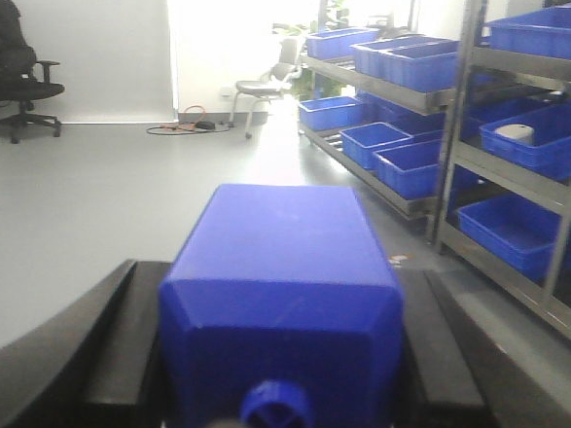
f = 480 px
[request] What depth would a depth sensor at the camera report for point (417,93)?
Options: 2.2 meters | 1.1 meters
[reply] 2.2 meters
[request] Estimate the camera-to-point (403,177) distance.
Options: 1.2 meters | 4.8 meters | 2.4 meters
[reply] 2.4 meters
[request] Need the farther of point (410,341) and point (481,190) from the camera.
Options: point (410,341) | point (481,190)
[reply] point (481,190)
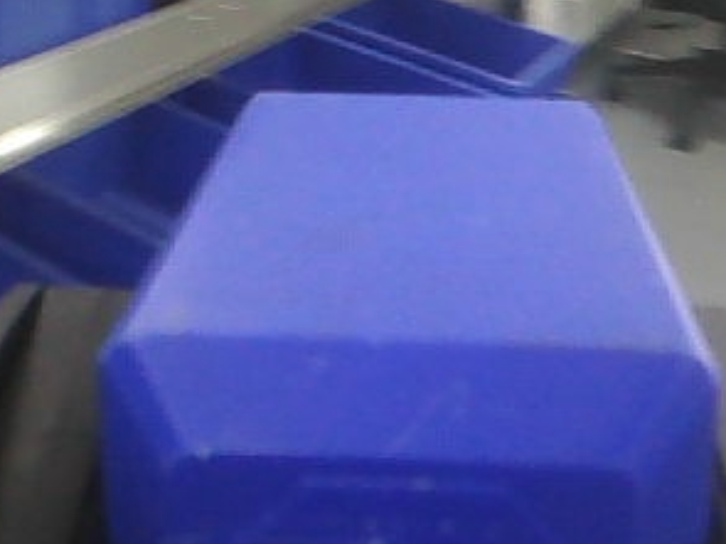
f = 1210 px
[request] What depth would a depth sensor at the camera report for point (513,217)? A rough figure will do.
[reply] 0.1 meters
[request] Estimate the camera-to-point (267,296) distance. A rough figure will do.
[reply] 0.1 meters
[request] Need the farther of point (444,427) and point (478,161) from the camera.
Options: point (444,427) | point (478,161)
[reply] point (478,161)
